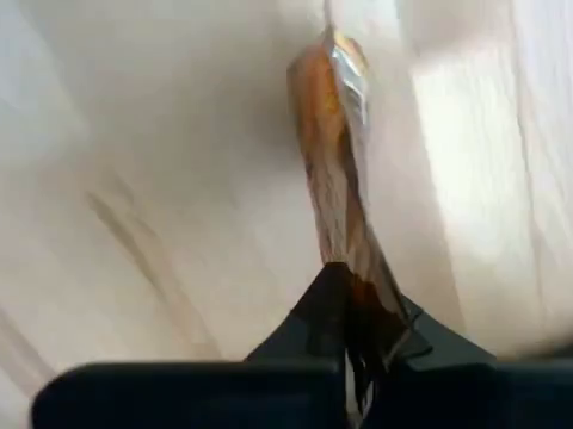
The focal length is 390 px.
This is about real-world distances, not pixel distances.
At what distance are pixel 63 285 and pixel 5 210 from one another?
4.7cm

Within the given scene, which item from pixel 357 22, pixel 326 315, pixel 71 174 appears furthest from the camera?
pixel 71 174

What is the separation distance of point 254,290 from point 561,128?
0.566 feet

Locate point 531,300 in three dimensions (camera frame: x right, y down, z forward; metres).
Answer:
(0.143, 0.050, 0.219)

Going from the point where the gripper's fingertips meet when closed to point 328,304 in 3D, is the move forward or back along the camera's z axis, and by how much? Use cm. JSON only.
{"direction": "back", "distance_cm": 3.2}

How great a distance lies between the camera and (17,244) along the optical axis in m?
0.200

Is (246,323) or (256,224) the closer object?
(256,224)

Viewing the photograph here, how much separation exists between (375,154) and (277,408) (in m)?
0.159

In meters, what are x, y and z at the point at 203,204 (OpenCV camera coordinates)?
(-0.040, -0.005, 0.192)

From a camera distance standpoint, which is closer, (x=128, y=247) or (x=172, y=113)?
(x=172, y=113)

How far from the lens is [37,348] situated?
228mm

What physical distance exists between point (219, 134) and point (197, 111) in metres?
0.013

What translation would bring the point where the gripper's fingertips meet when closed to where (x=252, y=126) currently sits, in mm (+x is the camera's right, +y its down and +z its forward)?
(-31, -58, 68)

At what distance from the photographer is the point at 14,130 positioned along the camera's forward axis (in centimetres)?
17.7

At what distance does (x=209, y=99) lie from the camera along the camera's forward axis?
0.172 metres

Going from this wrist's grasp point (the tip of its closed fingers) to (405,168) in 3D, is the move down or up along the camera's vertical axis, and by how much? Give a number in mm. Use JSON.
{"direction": "up", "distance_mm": 40}

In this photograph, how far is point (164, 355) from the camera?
0.231m

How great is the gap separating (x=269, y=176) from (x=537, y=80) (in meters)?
0.130

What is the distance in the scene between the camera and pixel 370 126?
17.7cm

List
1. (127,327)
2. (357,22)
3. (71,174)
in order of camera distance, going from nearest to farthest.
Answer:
1. (357,22)
2. (71,174)
3. (127,327)

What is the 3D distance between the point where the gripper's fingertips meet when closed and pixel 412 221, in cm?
10.2

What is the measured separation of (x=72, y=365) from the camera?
23.4 centimetres

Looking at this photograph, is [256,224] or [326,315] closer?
[326,315]

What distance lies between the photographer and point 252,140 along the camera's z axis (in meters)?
0.179

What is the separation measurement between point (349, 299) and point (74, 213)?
0.526 ft

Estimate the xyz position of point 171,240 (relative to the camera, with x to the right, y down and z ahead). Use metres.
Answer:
(-0.058, 0.013, 0.200)

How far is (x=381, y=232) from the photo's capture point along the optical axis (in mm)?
200
